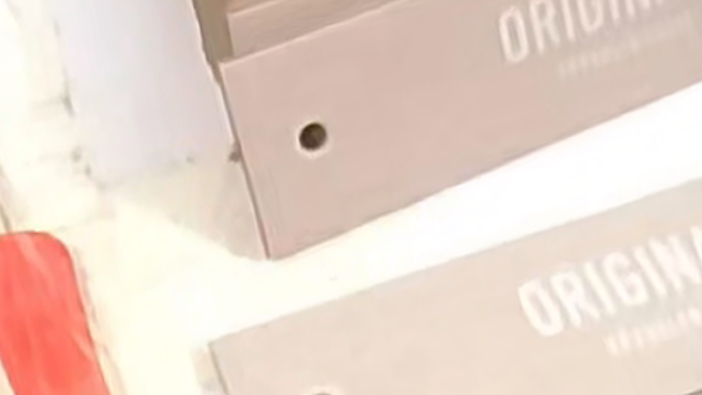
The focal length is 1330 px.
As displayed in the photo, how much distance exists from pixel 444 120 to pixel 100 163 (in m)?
0.056

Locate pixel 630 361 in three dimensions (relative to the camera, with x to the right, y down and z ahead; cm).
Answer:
(4.0, 2.4, 19.8)

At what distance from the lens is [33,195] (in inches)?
8.27

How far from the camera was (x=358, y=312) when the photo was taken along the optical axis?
0.653 ft

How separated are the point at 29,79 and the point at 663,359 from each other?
0.363 ft

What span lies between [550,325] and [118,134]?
0.076 m

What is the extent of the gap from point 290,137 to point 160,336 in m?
0.036

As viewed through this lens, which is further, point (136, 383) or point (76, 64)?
point (76, 64)

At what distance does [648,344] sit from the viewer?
7.89 inches

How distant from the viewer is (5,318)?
0.193 m

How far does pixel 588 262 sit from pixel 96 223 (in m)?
0.076

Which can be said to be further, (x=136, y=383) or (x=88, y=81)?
(x=88, y=81)

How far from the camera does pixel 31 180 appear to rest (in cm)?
21.2

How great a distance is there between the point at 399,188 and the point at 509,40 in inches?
1.15

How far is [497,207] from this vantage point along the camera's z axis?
0.213 metres

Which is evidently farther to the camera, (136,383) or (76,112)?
(76,112)

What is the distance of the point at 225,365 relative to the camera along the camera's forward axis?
0.193 metres

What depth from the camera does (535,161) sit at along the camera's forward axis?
219mm

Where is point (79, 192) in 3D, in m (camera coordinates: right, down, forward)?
(-0.043, -0.001, 0.212)

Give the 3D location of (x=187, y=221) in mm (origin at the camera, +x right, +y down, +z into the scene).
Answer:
(-26, 4, 210)

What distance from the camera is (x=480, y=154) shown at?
0.216 m
